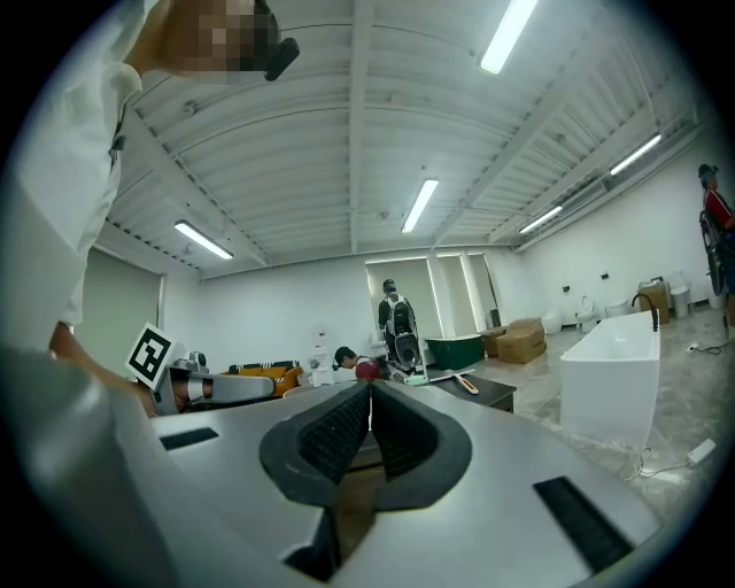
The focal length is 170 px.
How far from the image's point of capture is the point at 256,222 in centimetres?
234.4

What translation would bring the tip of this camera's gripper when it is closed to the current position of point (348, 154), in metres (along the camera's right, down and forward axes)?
(-0.237, -1.604, 1.490)

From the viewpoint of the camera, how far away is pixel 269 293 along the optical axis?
3.474 metres

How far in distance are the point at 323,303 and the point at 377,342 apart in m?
1.383

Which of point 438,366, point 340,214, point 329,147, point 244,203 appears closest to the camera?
point 329,147

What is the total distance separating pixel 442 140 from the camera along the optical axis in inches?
59.20

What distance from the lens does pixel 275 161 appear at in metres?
1.460

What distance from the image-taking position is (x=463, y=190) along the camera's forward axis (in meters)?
2.358

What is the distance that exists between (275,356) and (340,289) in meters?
1.985

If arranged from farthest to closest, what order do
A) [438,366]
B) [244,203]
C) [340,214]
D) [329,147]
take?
[438,366], [340,214], [244,203], [329,147]

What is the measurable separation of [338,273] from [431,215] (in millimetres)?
2260

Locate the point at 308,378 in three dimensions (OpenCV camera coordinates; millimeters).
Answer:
(-1055, 1417, 2681)

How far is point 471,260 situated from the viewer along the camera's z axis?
4350 millimetres

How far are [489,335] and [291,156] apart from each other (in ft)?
14.506

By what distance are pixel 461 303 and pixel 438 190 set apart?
9.185 feet

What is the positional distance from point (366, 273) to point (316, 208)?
183.7cm

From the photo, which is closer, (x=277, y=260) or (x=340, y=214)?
(x=340, y=214)

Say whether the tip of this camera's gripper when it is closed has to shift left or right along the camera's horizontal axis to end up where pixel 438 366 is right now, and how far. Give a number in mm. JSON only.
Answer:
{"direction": "right", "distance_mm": 1453}

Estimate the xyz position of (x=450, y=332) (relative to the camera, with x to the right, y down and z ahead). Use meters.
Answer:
(1.868, 0.877, 3.787)

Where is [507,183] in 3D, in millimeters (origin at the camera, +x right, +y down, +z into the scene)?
(2285, -1876, 2154)

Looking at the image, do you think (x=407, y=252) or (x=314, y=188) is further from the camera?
(x=407, y=252)

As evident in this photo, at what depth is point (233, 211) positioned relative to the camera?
197.9cm

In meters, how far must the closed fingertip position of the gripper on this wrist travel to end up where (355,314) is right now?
3.549

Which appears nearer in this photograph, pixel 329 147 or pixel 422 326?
pixel 329 147

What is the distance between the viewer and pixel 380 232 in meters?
3.421

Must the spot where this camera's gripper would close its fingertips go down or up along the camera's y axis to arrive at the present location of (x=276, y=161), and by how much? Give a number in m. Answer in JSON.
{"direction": "up", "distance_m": 1.504}

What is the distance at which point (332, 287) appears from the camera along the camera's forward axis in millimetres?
3676
